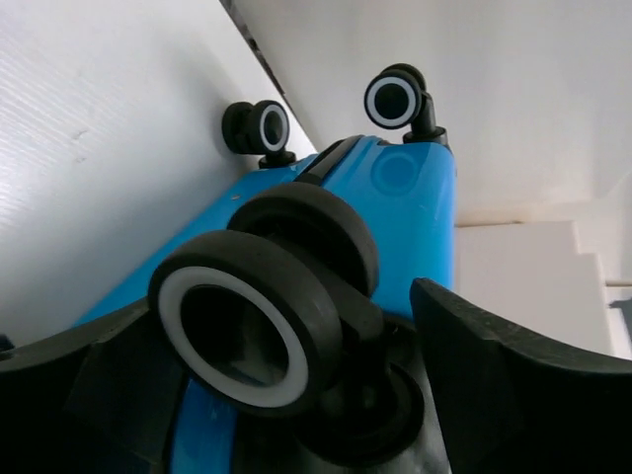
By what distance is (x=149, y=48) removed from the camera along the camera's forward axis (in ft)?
1.008

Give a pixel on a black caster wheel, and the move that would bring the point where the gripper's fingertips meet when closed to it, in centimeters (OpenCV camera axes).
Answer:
(248, 331), offset (-1.2, 0.6, -5.3)

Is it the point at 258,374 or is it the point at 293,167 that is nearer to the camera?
the point at 258,374

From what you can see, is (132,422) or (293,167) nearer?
(132,422)

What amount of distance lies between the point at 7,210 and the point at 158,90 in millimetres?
158

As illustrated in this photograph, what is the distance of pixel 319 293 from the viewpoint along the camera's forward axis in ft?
0.293

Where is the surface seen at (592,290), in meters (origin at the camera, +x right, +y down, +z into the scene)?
(0.567, 0.100, 0.791)

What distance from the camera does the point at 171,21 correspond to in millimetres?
332

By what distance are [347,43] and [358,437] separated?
1.508 ft

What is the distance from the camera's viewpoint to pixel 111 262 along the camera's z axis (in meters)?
0.270

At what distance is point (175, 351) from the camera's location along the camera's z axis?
10.5 cm

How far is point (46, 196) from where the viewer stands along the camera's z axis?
227mm

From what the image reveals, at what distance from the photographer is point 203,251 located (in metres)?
0.087

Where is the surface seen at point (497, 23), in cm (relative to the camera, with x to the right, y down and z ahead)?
(19.7, -24.2, 42.2)

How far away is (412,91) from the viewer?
1.150 feet

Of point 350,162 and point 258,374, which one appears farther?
point 350,162

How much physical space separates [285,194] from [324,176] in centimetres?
18.1

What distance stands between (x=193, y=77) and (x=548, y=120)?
51.3 centimetres
